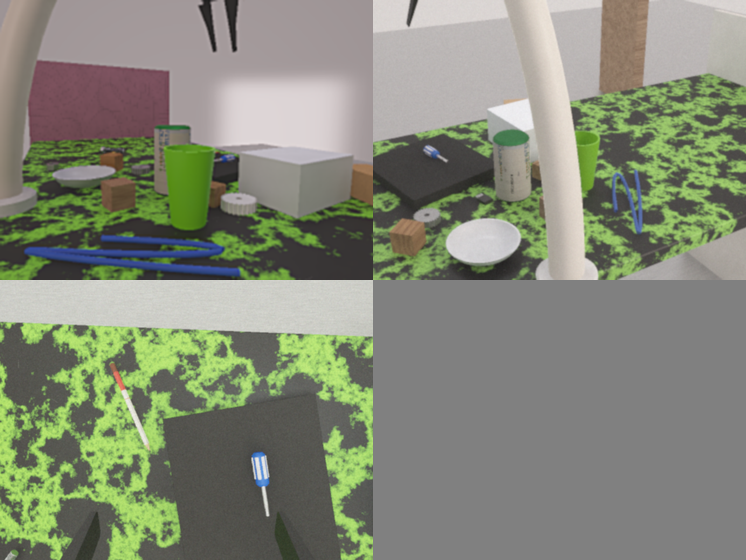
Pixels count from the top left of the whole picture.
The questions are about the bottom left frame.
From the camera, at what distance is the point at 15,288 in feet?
4.119

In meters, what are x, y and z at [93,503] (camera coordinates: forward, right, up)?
(0.462, -0.138, -0.124)

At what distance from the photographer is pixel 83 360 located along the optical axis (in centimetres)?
46.1

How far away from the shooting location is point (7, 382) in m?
0.483

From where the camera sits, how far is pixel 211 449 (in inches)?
16.14

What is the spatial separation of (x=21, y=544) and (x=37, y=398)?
23.0 centimetres

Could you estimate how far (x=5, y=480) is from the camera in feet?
1.594

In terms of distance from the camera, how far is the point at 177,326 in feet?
3.766

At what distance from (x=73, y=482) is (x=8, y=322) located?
0.866ft

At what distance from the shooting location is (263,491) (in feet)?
1.276

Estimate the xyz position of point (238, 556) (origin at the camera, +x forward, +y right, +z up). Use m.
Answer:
(0.406, 0.069, -0.179)

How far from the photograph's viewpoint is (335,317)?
1.058 m

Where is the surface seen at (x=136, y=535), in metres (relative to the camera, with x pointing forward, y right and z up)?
(0.451, -0.072, -0.169)

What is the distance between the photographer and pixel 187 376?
1.430ft

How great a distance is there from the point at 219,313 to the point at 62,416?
32.02 inches
